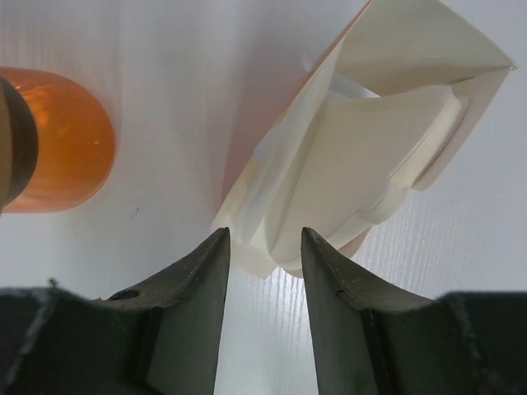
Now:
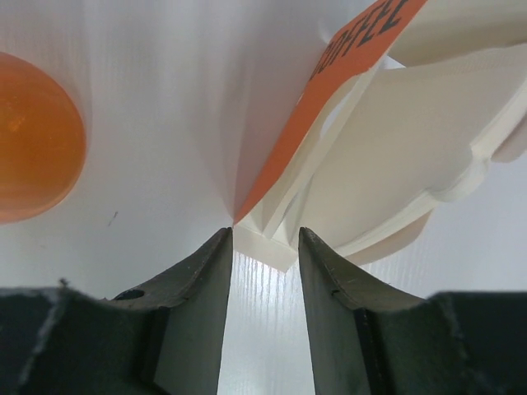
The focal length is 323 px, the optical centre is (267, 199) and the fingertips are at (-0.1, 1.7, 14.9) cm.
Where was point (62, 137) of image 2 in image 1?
[97, 143]
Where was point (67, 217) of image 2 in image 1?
[98, 211]
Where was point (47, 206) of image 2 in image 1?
[81, 200]
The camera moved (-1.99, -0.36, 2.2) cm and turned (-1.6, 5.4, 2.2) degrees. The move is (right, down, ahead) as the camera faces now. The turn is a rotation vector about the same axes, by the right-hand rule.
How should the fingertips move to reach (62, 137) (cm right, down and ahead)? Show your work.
Same point in image 1: (97, 143)
Lens distortion: small
Without the rotation = (97, 143) rotated by (1.6, -5.4, -2.2) degrees = (53, 138)
Shift in x = 53 - 62 = -9 px, too small to triangulate
Depth ≈ 16.5 cm
Right of the camera = (x - centre x) · depth / focal length = (62 - 267) · 16.5 / 323 = -10.5 cm
Down from the camera = (y - centre y) · depth / focal length = (137 - 199) · 16.5 / 323 = -3.2 cm
From the fingertips = (right, down, depth) - fingertips = (-10.5, -3.2, 16.5) - (-0.1, 1.7, 14.9) = (-10.4, -4.9, 1.6) cm
Between the fingers? no
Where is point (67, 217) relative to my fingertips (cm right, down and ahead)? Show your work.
Same point in image 1: (98, 211)
Lens distortion: small
Without the rotation = (98, 211) rotated by (1.6, -5.4, -2.2) degrees = (58, 210)
Shift in x = 58 - 67 = -9 px, too small to triangulate
Depth ≈ 18.9 cm
Right of the camera = (x - centre x) · depth / focal length = (67 - 267) · 18.9 / 323 = -11.7 cm
Down from the camera = (y - centre y) · depth / focal length = (217 - 199) · 18.9 / 323 = 1.1 cm
From the fingertips = (right, down, depth) - fingertips = (-11.7, 1.1, 18.9) - (-0.1, 1.7, 14.9) = (-11.6, -0.6, 4.0) cm
Between the fingers? no
